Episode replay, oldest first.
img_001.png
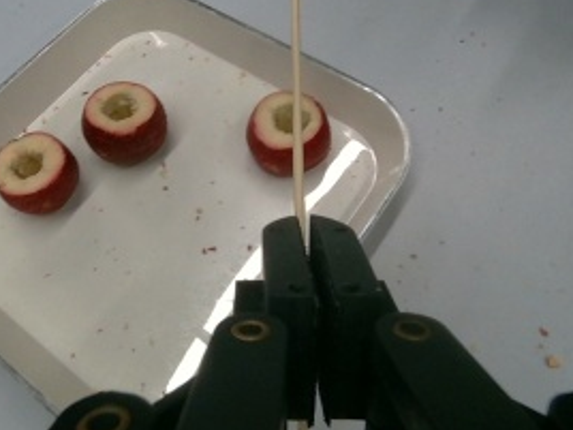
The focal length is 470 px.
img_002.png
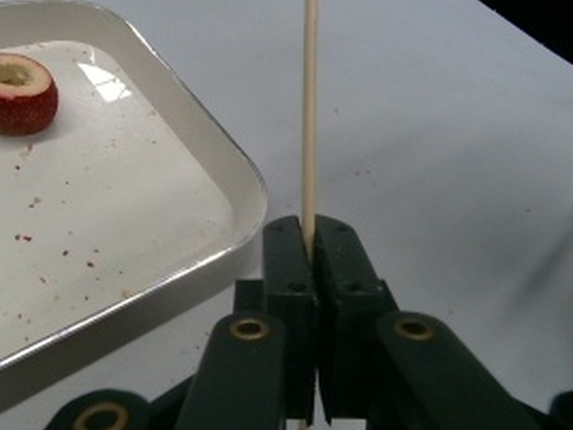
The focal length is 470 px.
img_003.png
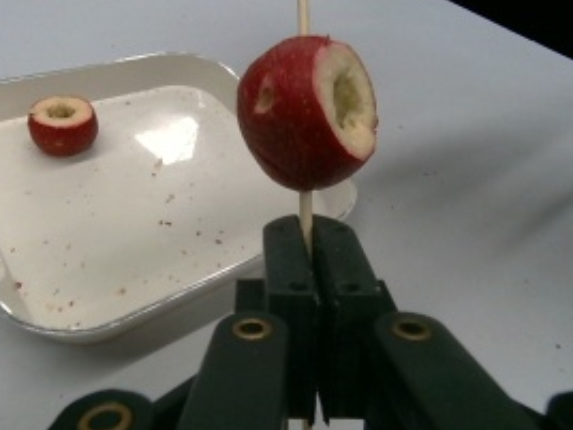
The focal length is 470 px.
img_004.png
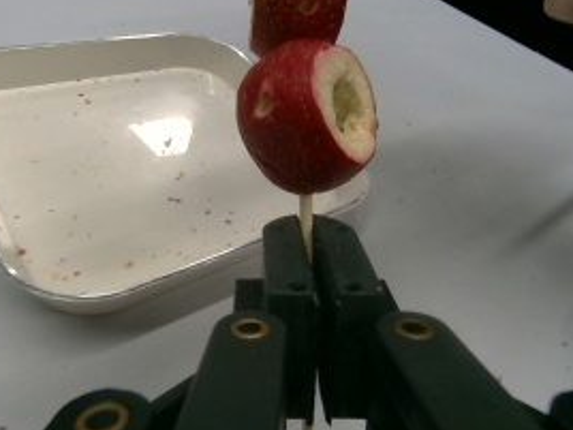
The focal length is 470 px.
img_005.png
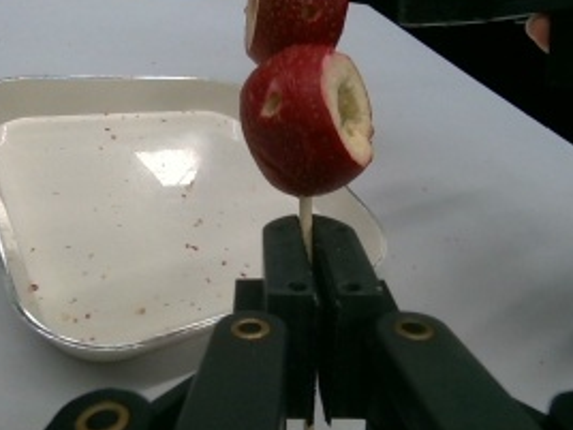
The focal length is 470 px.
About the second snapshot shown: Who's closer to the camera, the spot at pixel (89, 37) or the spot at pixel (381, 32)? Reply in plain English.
From the camera's viewpoint, the closer of the spot at pixel (89, 37) and the spot at pixel (381, 32) is the spot at pixel (89, 37).
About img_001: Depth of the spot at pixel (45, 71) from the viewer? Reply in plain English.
The camera sees the spot at pixel (45, 71) at a depth of 189 mm.
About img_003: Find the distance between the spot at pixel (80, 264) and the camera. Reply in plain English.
The spot at pixel (80, 264) has a depth from the camera of 169 mm.
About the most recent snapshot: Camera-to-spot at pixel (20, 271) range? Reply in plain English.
Looking through the camera, the spot at pixel (20, 271) is about 148 mm away.
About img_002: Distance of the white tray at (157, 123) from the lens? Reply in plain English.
The white tray at (157, 123) sits 200 mm from the camera.
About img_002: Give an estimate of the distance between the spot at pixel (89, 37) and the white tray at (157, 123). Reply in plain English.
Taking depth into account, the spot at pixel (89, 37) and the white tray at (157, 123) are 60 mm apart.
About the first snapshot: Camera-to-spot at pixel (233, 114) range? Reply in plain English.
Relative to the camera, the spot at pixel (233, 114) sits at a depth of 192 mm.
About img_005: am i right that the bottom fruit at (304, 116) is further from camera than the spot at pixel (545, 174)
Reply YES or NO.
NO.
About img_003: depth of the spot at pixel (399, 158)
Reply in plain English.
The z-distance from the camera to the spot at pixel (399, 158) is 266 mm.
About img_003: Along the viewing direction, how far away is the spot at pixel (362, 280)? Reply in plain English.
The photo places the spot at pixel (362, 280) at a depth of 81 mm.
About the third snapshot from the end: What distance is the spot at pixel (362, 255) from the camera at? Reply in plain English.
The camera sees the spot at pixel (362, 255) at a depth of 89 mm.
